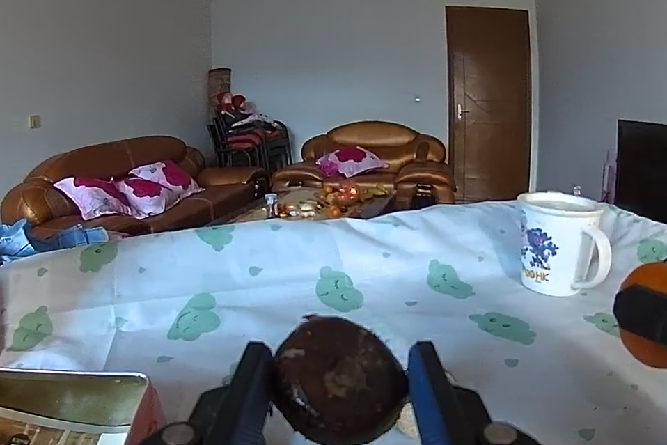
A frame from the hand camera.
Compared with the open metal tin @ <74, 381>, which side is the orange @ <650, 274> on in the image, left or right?
1: right 2: left
1
Relative to the photo, should the orange @ <650, 274> be pushed down or up so it arrives at the dark brown fruit @ <340, 391>?
1: up 2: down
2
Versus the dark brown fruit @ <340, 391>, is the open metal tin @ <74, 381> closer or farther in camera depth?
1: closer 2: farther
2
Is the dark brown fruit @ <340, 391> too wide to grasp if the fingers open to 0.88 inches?
1: No 2: Yes
2
